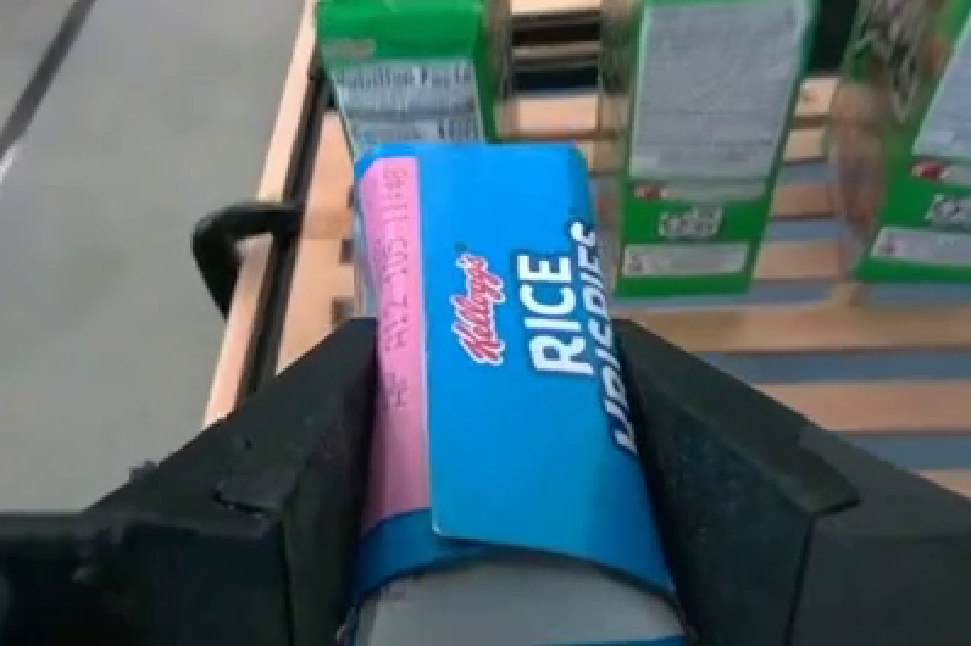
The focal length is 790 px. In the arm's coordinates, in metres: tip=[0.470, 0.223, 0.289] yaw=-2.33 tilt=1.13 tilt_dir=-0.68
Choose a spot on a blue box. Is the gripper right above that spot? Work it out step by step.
Blue box: at (501, 366)
Where the gripper would land: (492, 352)
Offset right in the picture: about 0.002 m
Offset up in the picture: about -0.012 m
Picture right, in the arm's axes = (cos(yaw), sin(yaw)) = (cos(-2.33), sin(-2.33)) = (-0.688, -0.725)
Picture up, in the arm's axes = (-sin(yaw), cos(yaw)) = (0.725, -0.688)
Move = offset right * picture right + offset up * picture up = 0.002 * (-0.688, -0.725) + (-0.012) * (0.725, -0.688) = (-0.010, 0.007) m
Target = tip + move = (0.470, 0.223) + (-0.010, 0.007) = (0.460, 0.230) m
Length of the move = sqrt((-0.010)^2 + 0.007^2) = 0.012 m
Lined up (within 0.02 m)? 0.012 < 0.02, so yes
